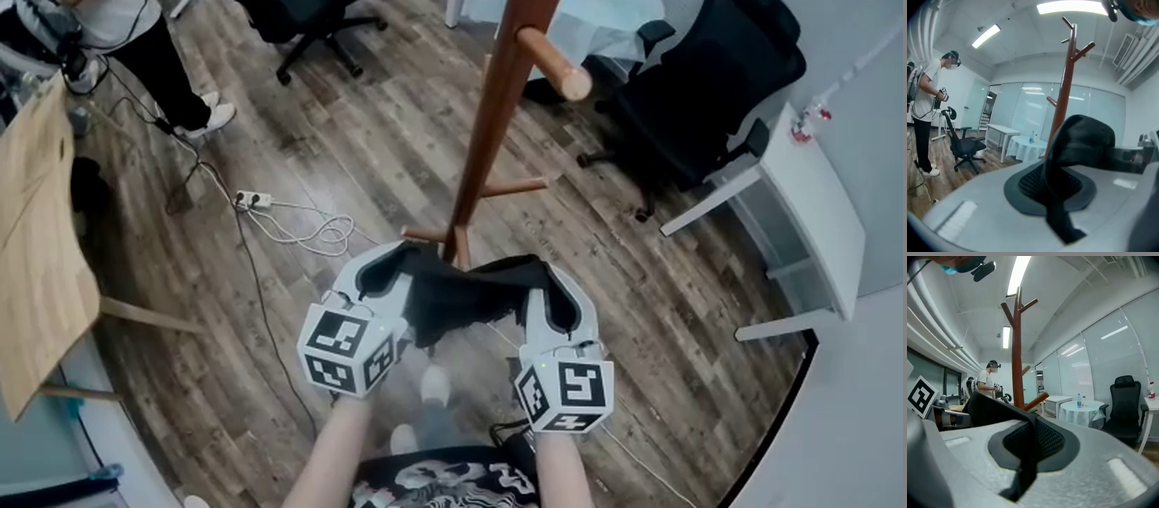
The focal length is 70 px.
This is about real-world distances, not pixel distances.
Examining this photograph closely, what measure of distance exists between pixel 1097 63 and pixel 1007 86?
343.5 cm

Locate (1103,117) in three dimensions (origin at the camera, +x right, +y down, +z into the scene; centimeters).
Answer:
(177.4, -21.4, 138.2)

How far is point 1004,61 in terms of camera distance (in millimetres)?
2867

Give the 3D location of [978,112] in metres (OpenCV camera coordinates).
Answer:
(-2.766, -0.646, 3.365)

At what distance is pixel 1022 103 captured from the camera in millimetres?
2376

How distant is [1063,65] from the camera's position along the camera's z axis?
1.921 metres

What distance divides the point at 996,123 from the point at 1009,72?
7.561 feet

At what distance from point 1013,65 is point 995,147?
3.511 meters

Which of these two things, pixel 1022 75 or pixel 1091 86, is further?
pixel 1022 75

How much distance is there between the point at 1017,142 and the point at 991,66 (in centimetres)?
426.3

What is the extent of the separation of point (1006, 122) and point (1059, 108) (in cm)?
260.2

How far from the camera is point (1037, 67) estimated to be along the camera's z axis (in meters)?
2.306

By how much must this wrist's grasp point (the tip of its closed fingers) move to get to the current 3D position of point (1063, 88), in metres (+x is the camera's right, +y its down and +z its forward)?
(0.055, -0.153, 0.070)

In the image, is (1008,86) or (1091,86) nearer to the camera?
(1091,86)

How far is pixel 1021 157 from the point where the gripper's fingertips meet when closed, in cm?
120.2

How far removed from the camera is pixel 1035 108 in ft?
7.088

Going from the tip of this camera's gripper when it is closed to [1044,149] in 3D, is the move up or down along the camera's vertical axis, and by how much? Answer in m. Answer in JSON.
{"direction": "down", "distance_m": 0.376}

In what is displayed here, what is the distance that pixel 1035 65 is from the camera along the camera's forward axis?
2.364 metres

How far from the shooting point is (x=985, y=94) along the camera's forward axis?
3.442 m

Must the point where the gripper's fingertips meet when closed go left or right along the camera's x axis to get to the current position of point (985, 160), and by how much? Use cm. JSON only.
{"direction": "left", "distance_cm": 115.6}

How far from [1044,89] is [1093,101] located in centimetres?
147.2

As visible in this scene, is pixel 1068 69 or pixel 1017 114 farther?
pixel 1017 114

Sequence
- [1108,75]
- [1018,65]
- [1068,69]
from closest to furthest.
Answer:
1. [1068,69]
2. [1108,75]
3. [1018,65]

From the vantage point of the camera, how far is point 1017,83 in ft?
8.468

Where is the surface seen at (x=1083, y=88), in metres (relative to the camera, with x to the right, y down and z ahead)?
(1.388, -1.090, 1.640)

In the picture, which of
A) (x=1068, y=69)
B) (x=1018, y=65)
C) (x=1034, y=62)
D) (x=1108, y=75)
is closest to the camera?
(x=1068, y=69)

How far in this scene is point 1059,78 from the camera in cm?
194.1
